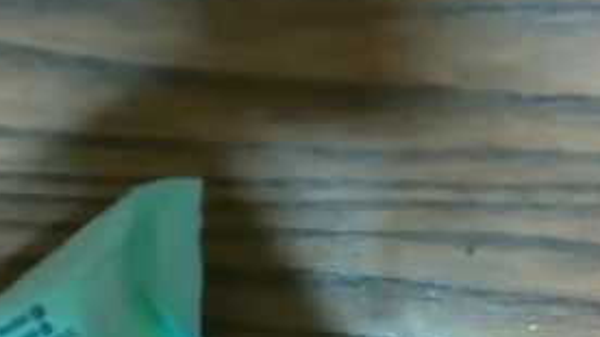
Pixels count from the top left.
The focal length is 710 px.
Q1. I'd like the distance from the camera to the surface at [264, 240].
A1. 108 mm

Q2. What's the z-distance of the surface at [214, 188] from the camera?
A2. 106 mm

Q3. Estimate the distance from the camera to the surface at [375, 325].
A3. 113 mm

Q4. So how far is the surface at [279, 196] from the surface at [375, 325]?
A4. 27 mm

